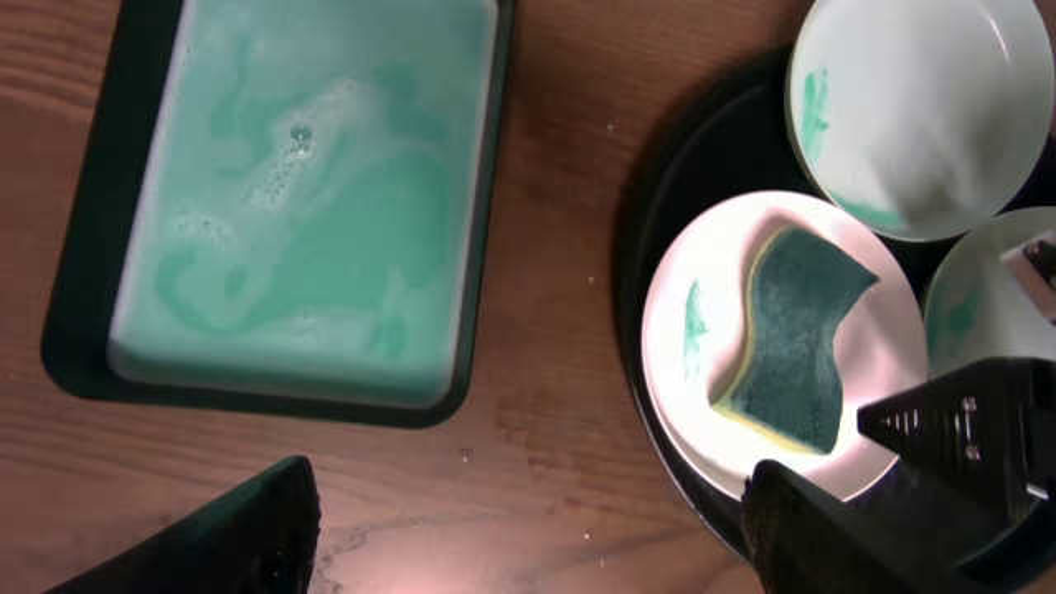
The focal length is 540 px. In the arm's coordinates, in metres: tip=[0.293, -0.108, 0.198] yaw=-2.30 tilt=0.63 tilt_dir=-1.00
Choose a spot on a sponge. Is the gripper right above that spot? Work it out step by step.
Sponge: at (809, 281)
Spot straight below the gripper: (458, 413)
Error right in the picture ≈ 0.191 m
Error up in the picture ≈ 0.074 m
Picture right, in the arm's axes = (cos(yaw), sin(yaw)) = (cos(-2.30), sin(-2.30)) = (-0.666, -0.746)
Picture up, in the arm's axes = (-sin(yaw), cos(yaw)) = (0.746, -0.666)
Move = error right * picture right + error up * picture up = 0.191 * (-0.666, -0.746) + 0.074 * (0.746, -0.666) = (-0.072, -0.192) m
Goal = tip + move = (0.293, -0.108) + (-0.072, -0.192) = (0.221, -0.300) m
Length of the move = sqrt((-0.072)^2 + (-0.192)^2) = 0.205 m
Lined up (within 0.02 m)? 0.205 >= 0.02, so no
